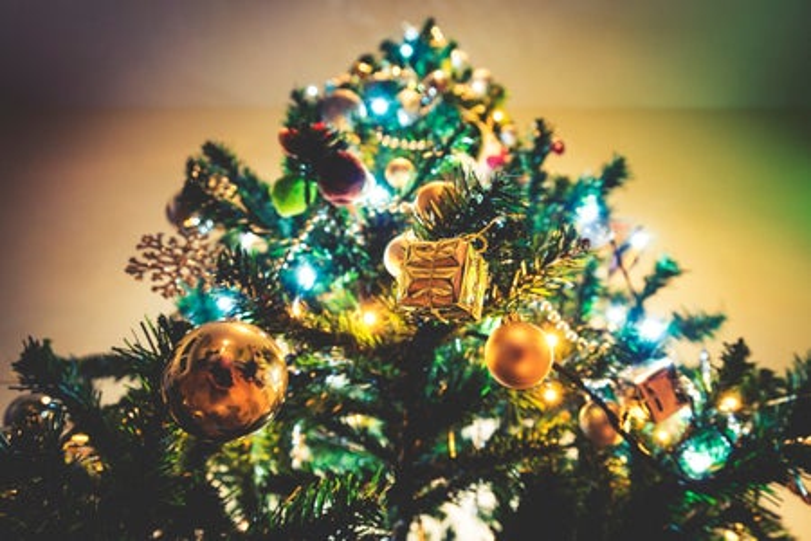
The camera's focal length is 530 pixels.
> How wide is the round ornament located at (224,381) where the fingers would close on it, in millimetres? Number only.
59
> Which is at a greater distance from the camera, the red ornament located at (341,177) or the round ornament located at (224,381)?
red ornament
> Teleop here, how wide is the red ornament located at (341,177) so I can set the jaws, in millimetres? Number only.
36
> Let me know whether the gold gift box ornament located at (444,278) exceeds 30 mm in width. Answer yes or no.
Yes.
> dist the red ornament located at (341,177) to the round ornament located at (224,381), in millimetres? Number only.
184
